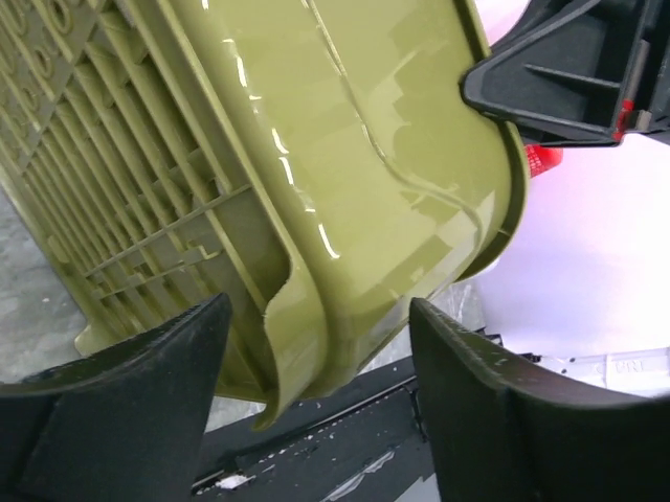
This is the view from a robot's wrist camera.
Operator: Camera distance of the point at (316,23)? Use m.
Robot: 0.127 m.
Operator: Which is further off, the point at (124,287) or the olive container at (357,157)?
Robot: The point at (124,287).
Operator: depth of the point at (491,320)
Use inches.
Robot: 34.4 in.
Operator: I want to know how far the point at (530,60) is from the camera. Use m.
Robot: 0.191 m.
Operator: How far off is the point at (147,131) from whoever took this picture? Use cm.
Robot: 14.1 cm.
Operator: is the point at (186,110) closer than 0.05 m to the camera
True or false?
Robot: False.
